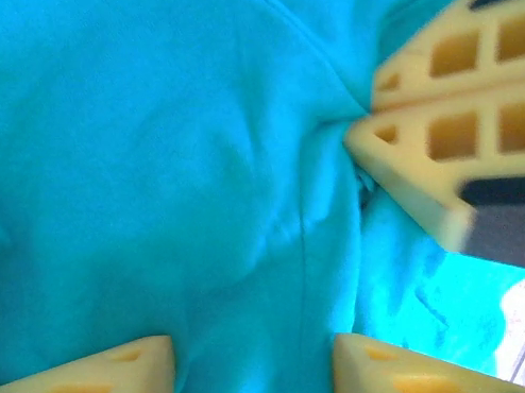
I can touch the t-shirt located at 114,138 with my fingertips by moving 1 in left, 2 in up and 0 in forward.
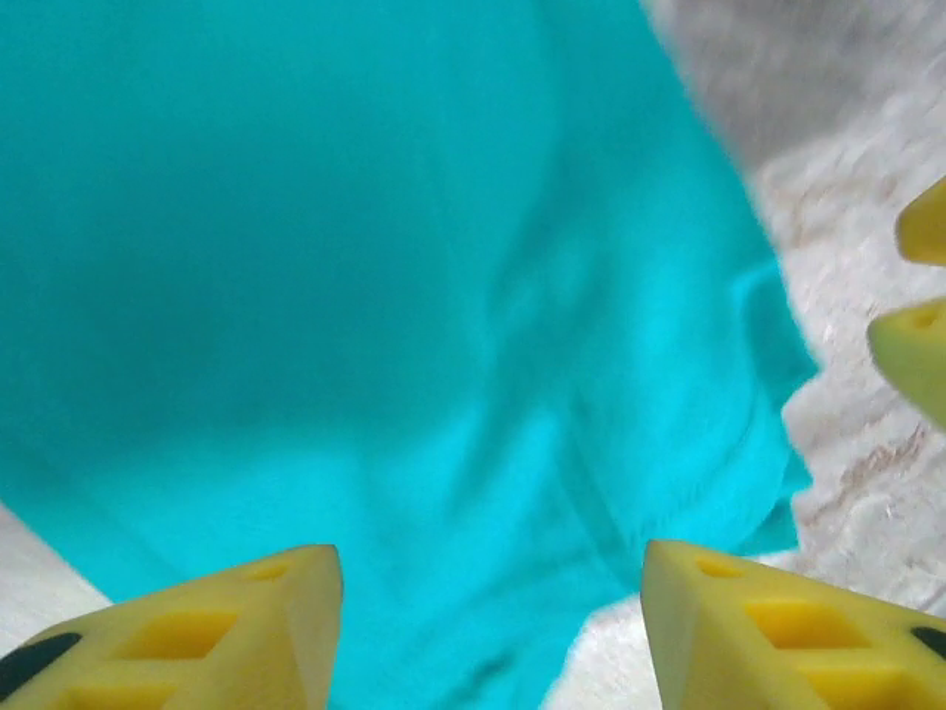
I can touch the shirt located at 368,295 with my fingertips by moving 1 in left, 1 in up and 3 in forward.
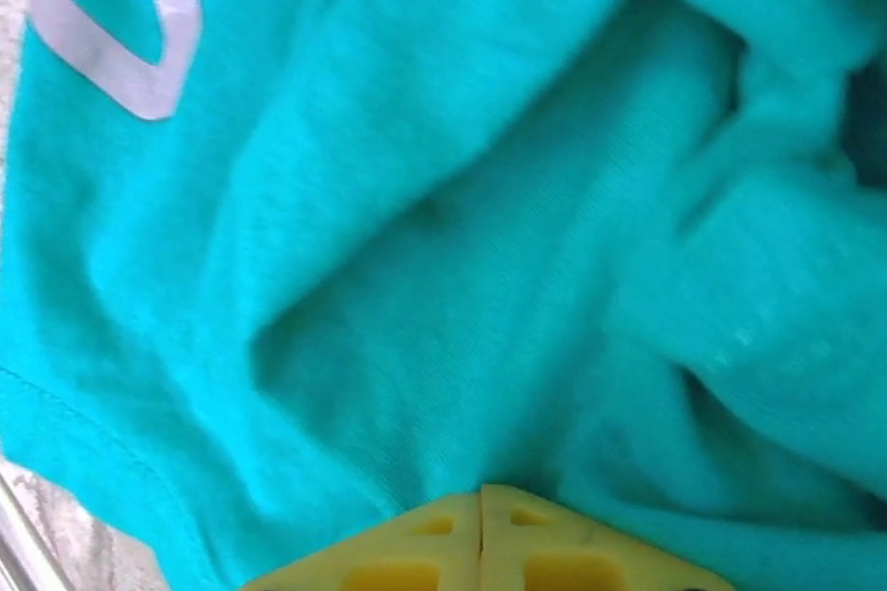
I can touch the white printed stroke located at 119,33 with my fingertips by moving 3 in left, 2 in up and 3 in forward.
